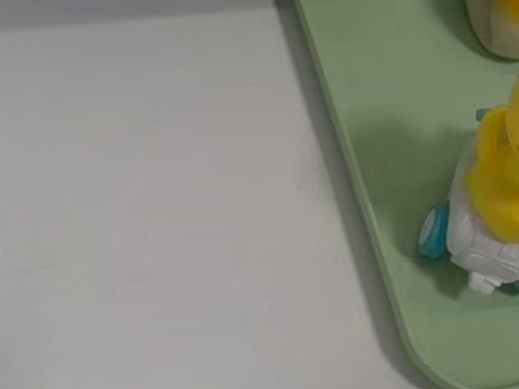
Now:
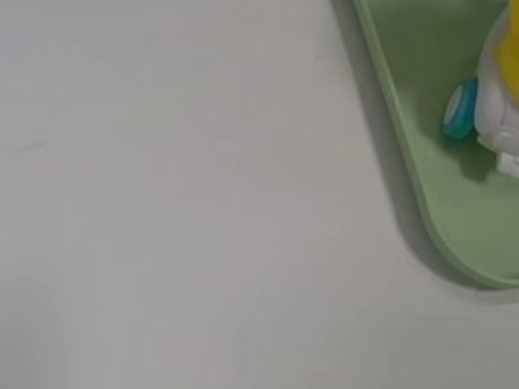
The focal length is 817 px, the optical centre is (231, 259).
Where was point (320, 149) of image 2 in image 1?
[304, 267]
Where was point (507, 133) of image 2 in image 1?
[476, 254]
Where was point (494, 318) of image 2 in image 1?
out of view
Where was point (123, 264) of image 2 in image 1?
[119, 376]
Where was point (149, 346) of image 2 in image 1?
out of view
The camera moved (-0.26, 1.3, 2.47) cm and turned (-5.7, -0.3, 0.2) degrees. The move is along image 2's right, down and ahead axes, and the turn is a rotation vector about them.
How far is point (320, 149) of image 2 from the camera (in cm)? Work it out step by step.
Same point in image 1: (304, 267)
Lens distortion: small
Without the rotation = (304, 267) rotated by (5.7, 0.3, -0.2) degrees = (309, 185)
Disparity in y = 185 - 149 = 36 px
Pixels from centre = 185 - 259 = -74 px
Depth = (focal length * move down - pixels from centre * move ahead) / disparity = (817 * 1.3 - (-74) * 2.47) / 36 = (1062.1 - (-182.78)) / 36 = 1244.88 / 36 = 34.6 cm
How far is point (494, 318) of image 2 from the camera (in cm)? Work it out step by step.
Same point in image 1: out of view, so can't triangulate
Estimated depth ~ 32.4 cm
